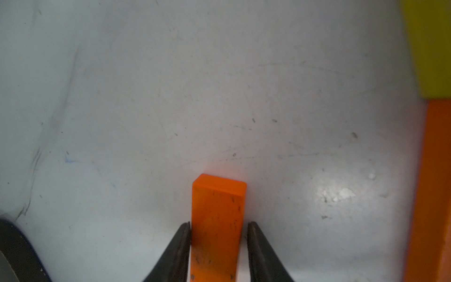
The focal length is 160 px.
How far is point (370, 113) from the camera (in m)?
0.069
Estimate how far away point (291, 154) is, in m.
0.081
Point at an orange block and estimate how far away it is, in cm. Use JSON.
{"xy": [218, 194], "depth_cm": 8.2}
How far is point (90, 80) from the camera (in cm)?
11.1
